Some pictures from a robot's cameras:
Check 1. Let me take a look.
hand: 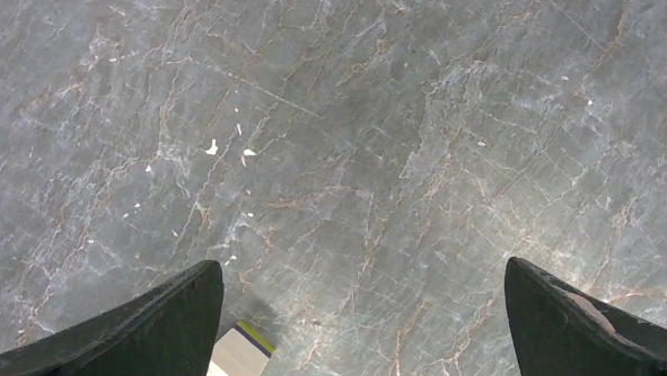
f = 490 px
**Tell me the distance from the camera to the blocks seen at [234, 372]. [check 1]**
26.6 centimeters

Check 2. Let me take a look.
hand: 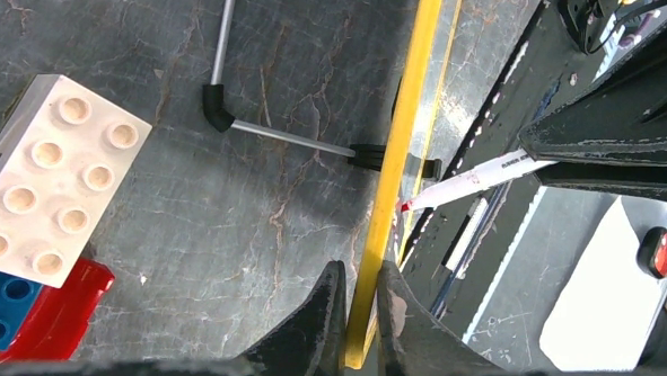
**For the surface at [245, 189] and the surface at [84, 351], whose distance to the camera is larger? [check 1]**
the surface at [245, 189]

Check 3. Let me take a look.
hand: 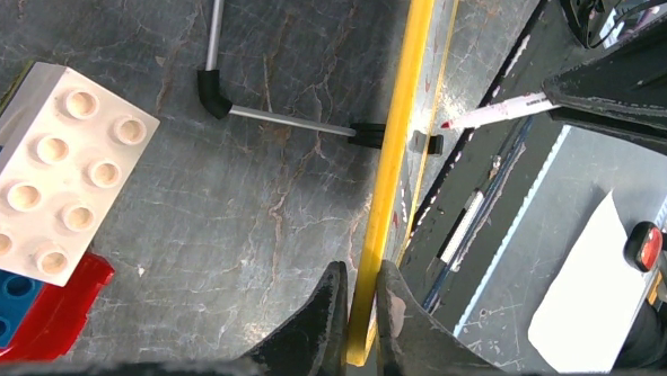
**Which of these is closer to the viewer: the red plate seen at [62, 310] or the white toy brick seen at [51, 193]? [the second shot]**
the white toy brick

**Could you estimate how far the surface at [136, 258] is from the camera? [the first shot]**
34.3 centimeters

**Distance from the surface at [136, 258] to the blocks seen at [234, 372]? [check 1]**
12.2 centimeters

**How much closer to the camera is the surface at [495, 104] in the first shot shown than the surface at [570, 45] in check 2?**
12.5 centimeters

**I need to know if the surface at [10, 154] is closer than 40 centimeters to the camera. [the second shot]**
yes

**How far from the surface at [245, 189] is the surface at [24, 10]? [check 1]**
19.6 centimeters

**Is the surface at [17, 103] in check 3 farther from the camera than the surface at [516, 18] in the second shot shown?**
no

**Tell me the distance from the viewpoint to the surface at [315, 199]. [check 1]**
33.5 centimeters

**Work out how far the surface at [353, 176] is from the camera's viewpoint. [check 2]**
33.2 centimeters

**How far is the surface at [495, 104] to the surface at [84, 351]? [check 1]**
30.1 centimeters

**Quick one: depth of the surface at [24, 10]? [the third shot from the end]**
35.3 centimeters

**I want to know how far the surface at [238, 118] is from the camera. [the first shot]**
34.1 centimeters

